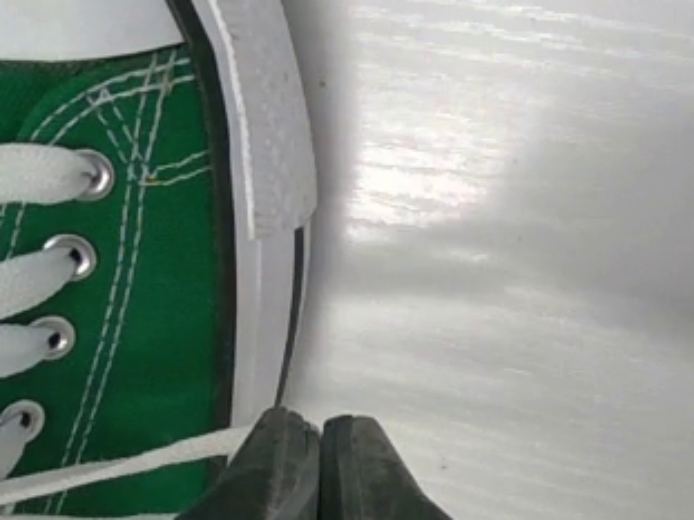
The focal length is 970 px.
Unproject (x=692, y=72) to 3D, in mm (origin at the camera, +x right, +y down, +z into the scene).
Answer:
(58, -31, 163)

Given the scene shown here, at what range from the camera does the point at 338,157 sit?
0.640 feet

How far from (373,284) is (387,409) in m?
0.029

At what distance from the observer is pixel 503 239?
0.613 ft

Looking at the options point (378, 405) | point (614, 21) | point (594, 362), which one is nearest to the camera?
point (614, 21)

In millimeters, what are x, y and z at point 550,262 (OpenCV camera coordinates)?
(39, 1, 184)

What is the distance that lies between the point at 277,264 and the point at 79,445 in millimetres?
55

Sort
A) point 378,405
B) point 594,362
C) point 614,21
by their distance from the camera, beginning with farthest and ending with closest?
point 378,405 → point 594,362 → point 614,21

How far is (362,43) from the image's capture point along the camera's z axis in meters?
0.185

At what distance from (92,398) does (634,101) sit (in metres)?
0.117

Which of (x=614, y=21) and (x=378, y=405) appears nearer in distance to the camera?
(x=614, y=21)

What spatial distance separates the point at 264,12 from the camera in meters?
0.173

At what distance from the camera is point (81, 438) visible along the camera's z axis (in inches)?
7.59

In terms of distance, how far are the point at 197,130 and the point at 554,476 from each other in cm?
10.2

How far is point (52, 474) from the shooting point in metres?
0.190

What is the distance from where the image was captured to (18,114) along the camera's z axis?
173 millimetres

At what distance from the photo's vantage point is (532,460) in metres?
0.200

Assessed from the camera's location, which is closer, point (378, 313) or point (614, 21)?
point (614, 21)

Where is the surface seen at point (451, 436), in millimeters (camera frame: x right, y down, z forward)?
(23, 38, 207)

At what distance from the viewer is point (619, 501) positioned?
0.642ft

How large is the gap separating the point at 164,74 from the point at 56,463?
8.2 cm

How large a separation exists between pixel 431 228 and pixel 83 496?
90mm

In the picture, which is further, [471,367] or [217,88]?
[471,367]
